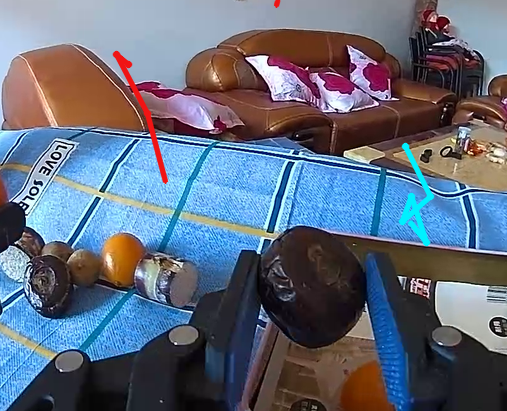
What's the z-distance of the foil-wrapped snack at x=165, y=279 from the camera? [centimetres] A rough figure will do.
24

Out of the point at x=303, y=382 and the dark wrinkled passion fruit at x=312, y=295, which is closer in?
dark wrinkled passion fruit at x=312, y=295

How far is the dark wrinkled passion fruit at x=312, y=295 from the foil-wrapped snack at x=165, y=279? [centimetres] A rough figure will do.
15

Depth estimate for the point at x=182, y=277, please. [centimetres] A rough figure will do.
25

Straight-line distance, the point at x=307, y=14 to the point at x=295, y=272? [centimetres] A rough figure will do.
322

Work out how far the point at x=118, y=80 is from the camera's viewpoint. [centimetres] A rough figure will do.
111

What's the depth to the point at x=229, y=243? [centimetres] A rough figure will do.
30

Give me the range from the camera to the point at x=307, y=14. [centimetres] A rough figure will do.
288

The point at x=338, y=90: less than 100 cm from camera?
nope

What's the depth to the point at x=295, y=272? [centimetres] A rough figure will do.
11

